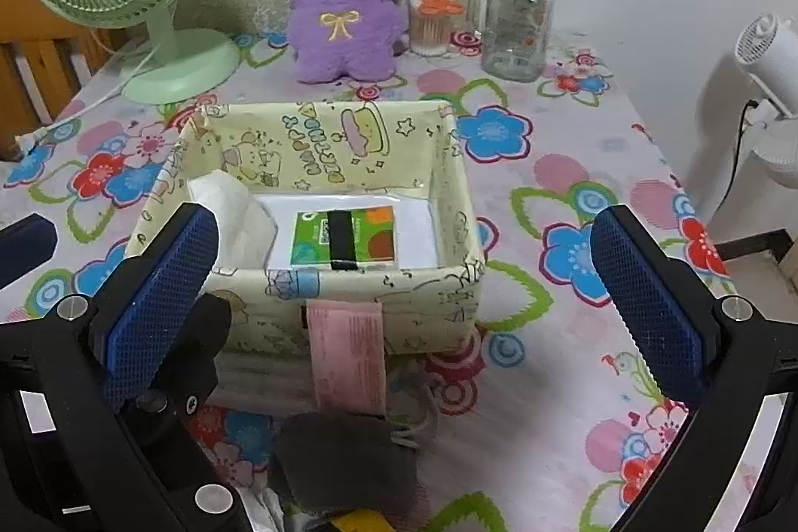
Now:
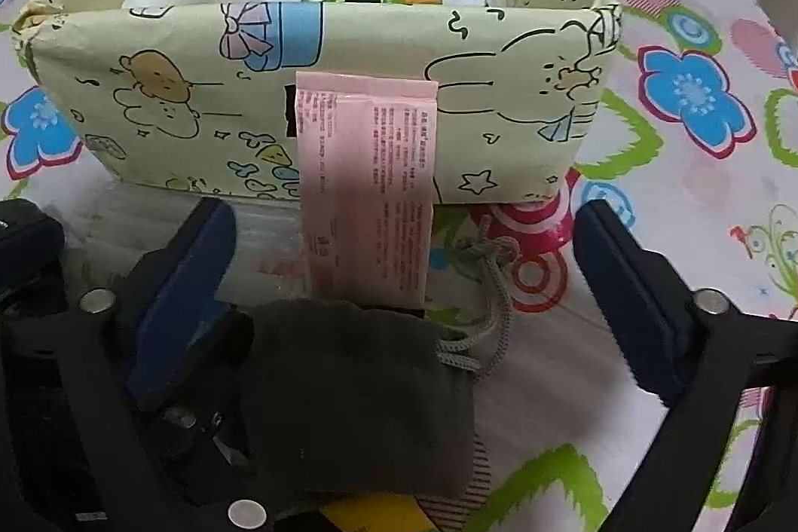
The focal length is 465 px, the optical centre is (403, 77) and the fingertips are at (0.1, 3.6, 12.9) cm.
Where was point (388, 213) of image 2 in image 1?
[360, 368]
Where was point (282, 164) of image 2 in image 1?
[297, 337]
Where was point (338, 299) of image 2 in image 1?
[335, 411]
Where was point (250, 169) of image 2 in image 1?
[277, 339]
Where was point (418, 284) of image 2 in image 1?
[380, 402]
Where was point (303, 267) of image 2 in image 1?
[314, 394]
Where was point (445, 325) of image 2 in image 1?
[397, 423]
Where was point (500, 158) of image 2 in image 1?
[425, 331]
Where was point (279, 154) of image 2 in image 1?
[296, 332]
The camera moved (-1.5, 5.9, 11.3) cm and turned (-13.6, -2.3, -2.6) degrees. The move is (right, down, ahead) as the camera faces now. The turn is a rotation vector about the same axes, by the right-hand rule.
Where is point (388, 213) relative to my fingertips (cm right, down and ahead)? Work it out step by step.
In image 1: (360, 368)
Lens distortion: too large to triangulate
Estimated depth: about 13.0 cm
Right of the camera = (x - centre x) * depth / focal length = (388 - 403) * 13.0 / 465 = -0.4 cm
Down from the camera = (y - centre y) * depth / focal length = (213 - 77) * 13.0 / 465 = 3.8 cm
Offset = (right, down, depth) - fingertips = (-0.4, 3.8, 13.0) - (0.1, 3.6, 12.9) = (-0.5, 0.2, 0.1) cm
Between the fingers? yes
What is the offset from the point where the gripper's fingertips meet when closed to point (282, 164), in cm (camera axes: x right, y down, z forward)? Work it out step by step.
In image 1: (297, 337)
Lens distortion: too large to triangulate
Estimated depth: about 15.7 cm
Right of the camera = (x - centre x) * depth / focal length = (282 - 403) * 15.7 / 465 = -4.1 cm
Down from the camera = (y - centre y) * depth / focal length = (164 - 77) * 15.7 / 465 = 2.9 cm
Offset = (right, down, depth) - fingertips = (-4.1, 2.9, 15.7) - (0.1, 3.6, 12.9) = (-4.2, -0.7, 2.8) cm
Between the fingers? no
